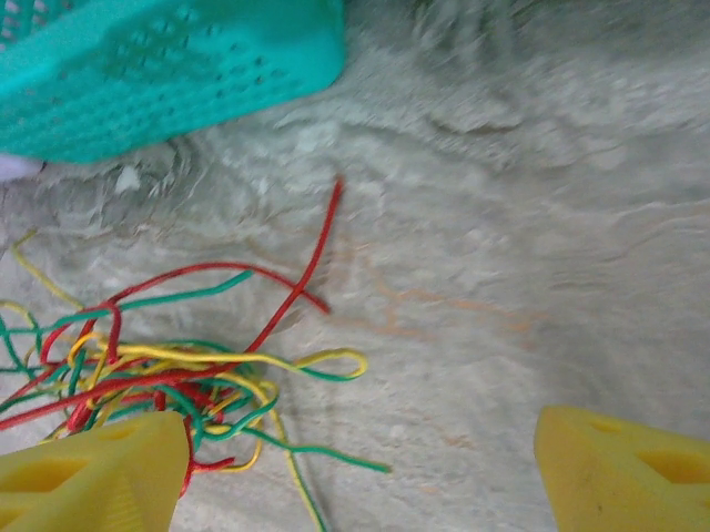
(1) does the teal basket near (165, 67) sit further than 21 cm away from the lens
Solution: No
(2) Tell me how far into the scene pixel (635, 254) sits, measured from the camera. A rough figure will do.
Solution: It's 15 cm away.
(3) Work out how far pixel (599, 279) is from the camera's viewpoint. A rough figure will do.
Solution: 15 cm, roughly.
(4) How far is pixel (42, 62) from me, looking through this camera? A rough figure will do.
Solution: About 13 cm from the camera.
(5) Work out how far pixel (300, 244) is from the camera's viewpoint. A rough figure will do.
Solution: Roughly 21 cm.
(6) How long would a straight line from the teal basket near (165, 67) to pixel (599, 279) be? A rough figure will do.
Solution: approx 18 cm
